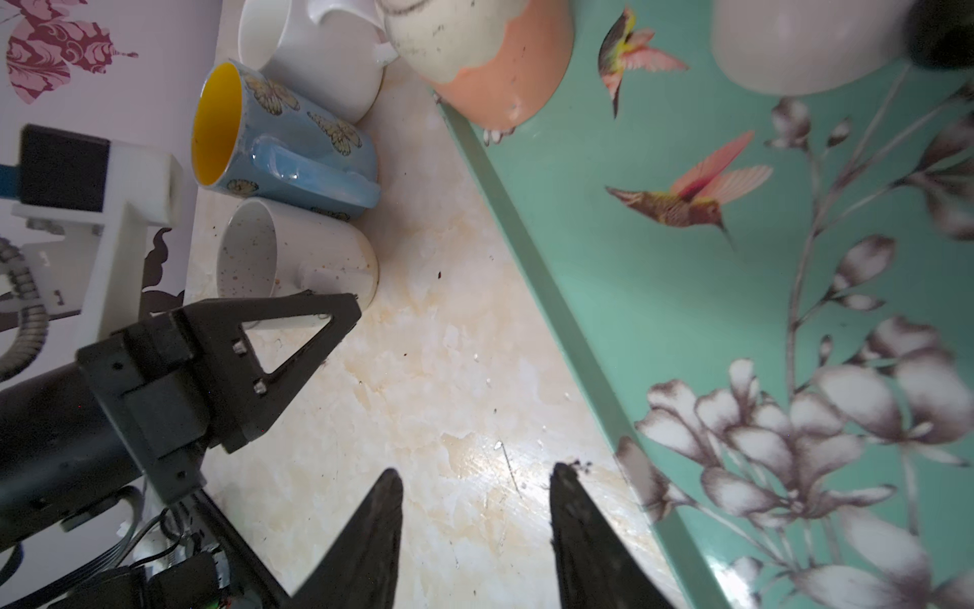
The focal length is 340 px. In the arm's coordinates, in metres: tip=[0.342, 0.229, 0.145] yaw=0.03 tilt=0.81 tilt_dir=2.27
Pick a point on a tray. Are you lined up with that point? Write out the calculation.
Tray: pixel (806, 498)
Spot straight below the gripper: (588, 406)
Gap right in the image ≈ 0.091 m
Gap up in the image ≈ -0.028 m
Image right, in the arm's axes = (cos(yaw), sin(yaw)) = (cos(0.03), sin(0.03)) = (1.000, 0.030)
Image up, in the arm's axes = (-sin(yaw), cos(yaw)) = (-0.030, 1.000)
Move = gap right · image right + gap up · image up = 0.091 · (1.000, 0.030) + (-0.028) · (-0.030, 1.000) = (0.092, -0.025) m
Target = tip + move = (0.342, 0.229) + (0.092, -0.025) = (0.434, 0.204) m
Length of the move = √(0.092² + (-0.025)²) = 0.095 m
Lined up (within 0.02 m)? 0.095 ≥ 0.02, so no
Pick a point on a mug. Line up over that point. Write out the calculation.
Mug: pixel (275, 148)
Spot straight below the gripper: (588, 406)
Gap right in the image ≈ -0.159 m
Gap up in the image ≈ 0.149 m
Image right, in the arm's axes = (cos(yaw), sin(yaw)) = (cos(0.03), sin(0.03)) = (1.000, 0.030)
Image up, in the arm's axes = (-sin(yaw), cos(yaw)) = (-0.030, 1.000)
Move = gap right · image right + gap up · image up = -0.159 · (1.000, 0.030) + 0.149 · (-0.030, 1.000) = (-0.163, 0.144) m
Target = tip + move = (0.342, 0.229) + (-0.163, 0.144) = (0.179, 0.373) m
Length of the move = √((-0.163)² + 0.144²) = 0.217 m
Already lined up (within 0.02 m)? 0.217 ≥ 0.02, so no
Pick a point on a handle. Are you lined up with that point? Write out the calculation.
Handle: pixel (346, 187)
Spot straight below the gripper: (588, 406)
Gap right in the image ≈ -0.138 m
Gap up in the image ≈ 0.134 m
Image right, in the arm's axes = (cos(yaw), sin(yaw)) = (cos(0.03), sin(0.03)) = (1.000, 0.030)
Image up, in the arm's axes = (-sin(yaw), cos(yaw)) = (-0.030, 1.000)
Move = gap right · image right + gap up · image up = -0.138 · (1.000, 0.030) + 0.134 · (-0.030, 1.000) = (-0.142, 0.130) m
Target = tip + move = (0.342, 0.229) + (-0.142, 0.130) = (0.200, 0.359) m
Length of the move = √((-0.142)² + 0.130²) = 0.193 m
Lined up (within 0.02 m)? 0.193 ≥ 0.02, so no
